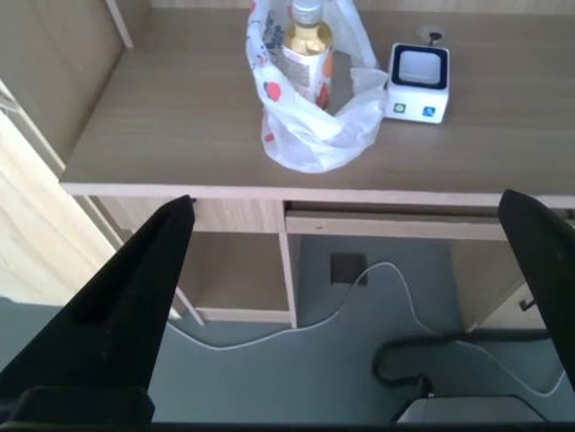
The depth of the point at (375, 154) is 0.590 metres.
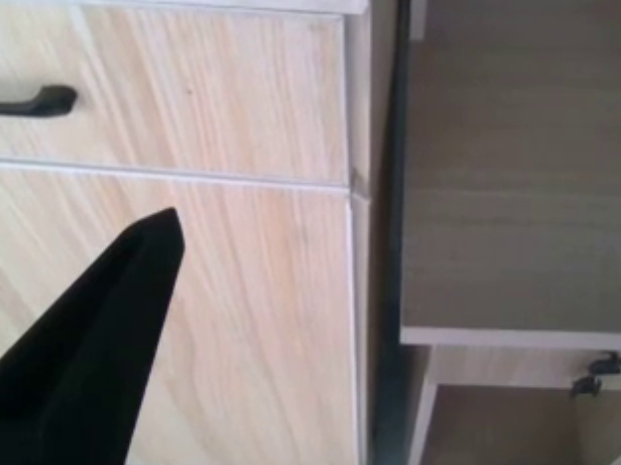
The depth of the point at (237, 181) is 0.435 metres.
